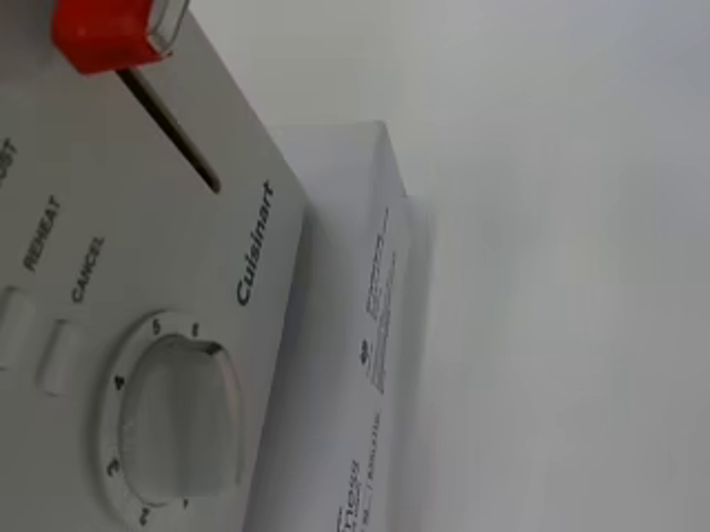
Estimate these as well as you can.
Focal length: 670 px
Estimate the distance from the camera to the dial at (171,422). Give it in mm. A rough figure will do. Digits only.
163

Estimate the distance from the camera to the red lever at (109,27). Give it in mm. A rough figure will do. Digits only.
122

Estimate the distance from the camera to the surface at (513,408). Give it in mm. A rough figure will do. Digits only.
263

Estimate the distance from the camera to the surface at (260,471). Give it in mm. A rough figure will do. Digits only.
216

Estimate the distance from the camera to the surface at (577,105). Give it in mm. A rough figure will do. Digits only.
323

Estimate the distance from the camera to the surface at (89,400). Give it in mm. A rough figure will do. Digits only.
141

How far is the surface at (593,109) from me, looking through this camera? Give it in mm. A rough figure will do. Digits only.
320

